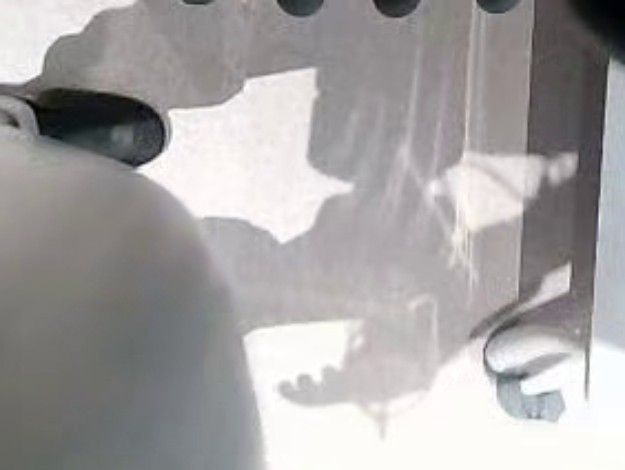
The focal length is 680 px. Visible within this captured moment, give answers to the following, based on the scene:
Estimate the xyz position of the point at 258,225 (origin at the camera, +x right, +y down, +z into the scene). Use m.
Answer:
(-0.059, -0.013, 0.730)

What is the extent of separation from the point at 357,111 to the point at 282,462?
0.397 m

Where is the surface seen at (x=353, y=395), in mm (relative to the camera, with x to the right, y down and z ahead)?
(46, 180, 789)

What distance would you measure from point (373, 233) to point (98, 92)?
0.323m

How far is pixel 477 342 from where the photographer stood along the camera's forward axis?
80.9cm

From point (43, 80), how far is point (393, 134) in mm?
357

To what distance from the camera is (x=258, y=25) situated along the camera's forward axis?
69.0cm

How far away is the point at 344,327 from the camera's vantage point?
77.2 centimetres

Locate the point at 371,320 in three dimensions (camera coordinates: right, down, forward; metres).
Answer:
(0.066, 0.095, 0.779)

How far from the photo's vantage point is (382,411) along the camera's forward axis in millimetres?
801

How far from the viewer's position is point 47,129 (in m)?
0.613

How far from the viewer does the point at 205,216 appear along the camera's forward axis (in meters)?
0.715

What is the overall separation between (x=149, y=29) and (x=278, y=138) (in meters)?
0.166

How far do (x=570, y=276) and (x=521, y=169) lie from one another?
0.470ft

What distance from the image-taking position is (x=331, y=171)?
28.98 inches

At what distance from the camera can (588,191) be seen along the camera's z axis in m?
0.783

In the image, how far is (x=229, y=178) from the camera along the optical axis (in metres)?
0.712

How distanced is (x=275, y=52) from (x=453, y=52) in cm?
20.0
